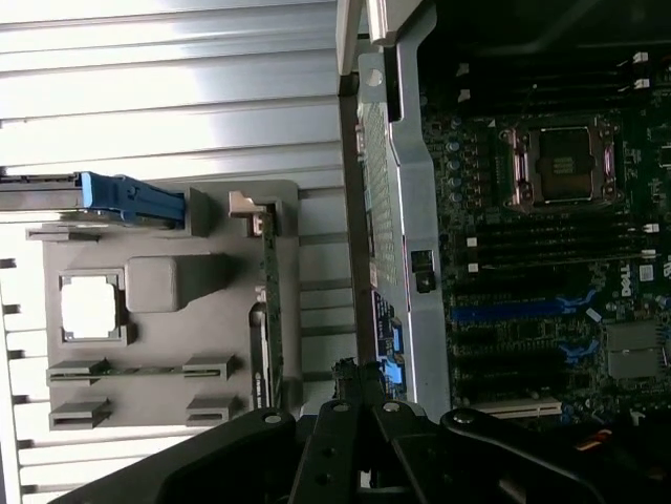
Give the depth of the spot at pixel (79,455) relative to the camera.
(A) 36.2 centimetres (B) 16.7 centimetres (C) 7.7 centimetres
(A) 36.2 centimetres
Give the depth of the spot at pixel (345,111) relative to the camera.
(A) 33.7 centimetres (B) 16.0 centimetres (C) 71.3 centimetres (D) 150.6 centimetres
(A) 33.7 centimetres
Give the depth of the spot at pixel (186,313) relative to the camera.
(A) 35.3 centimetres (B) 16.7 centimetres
(A) 35.3 centimetres
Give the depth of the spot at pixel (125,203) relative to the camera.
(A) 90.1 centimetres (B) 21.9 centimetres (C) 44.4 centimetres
(B) 21.9 centimetres
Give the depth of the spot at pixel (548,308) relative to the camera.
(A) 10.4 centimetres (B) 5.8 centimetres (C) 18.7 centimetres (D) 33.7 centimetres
(D) 33.7 centimetres
